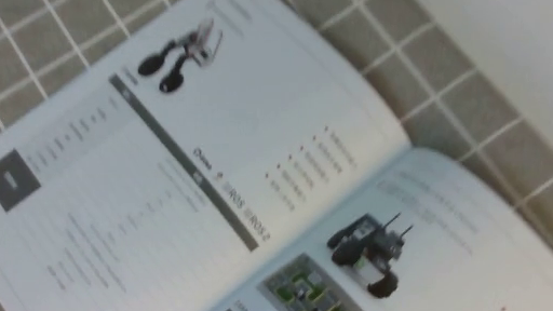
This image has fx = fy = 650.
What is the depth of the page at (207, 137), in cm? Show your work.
Actual size ≈ 29.2 cm
Edges: (2, 302), (327, 43)
Size in the image = √((327 - 2)² + (302 - 43)²) = 416 px
Distance = focal length × actual size / size in the image = 650 × 29.2 / 416 = 45.6 cm
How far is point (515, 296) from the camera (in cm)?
40.5
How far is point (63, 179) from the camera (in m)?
0.47
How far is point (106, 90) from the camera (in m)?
0.49
